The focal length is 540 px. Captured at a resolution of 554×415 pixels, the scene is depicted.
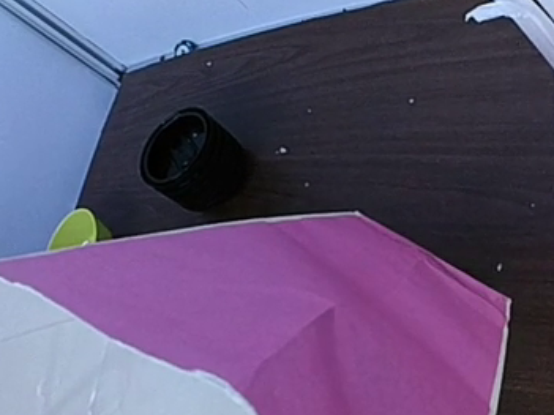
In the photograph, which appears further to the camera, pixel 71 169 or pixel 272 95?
pixel 71 169

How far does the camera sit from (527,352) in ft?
1.068

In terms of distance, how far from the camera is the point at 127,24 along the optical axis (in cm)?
72.9

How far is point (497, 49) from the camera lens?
43.5cm

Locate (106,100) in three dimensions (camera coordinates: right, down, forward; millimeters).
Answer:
(-287, -179, 858)

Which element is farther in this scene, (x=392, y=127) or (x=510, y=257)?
(x=392, y=127)

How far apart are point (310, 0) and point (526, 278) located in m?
0.407

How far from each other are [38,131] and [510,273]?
688mm

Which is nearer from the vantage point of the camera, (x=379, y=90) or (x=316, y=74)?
(x=379, y=90)

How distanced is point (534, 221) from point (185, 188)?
1.040 feet

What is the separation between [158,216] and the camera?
0.613 m

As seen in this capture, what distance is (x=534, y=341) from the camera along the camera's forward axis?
32.6cm

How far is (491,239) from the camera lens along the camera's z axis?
37.4cm

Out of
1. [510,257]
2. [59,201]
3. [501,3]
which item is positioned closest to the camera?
[501,3]

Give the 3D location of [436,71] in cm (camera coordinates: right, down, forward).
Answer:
(14.2, -12.5, 46.3)

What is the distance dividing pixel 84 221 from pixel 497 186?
47.2cm

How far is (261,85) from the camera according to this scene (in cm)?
59.7

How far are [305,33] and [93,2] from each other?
0.324 metres

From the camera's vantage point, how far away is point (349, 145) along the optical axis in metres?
0.488

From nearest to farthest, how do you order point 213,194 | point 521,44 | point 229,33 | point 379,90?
point 521,44
point 379,90
point 213,194
point 229,33

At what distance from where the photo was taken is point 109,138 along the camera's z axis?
2.482 feet

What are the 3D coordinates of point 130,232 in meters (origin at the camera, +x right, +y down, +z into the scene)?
(-0.178, 0.029, 0.635)

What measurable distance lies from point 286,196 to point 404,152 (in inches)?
4.84
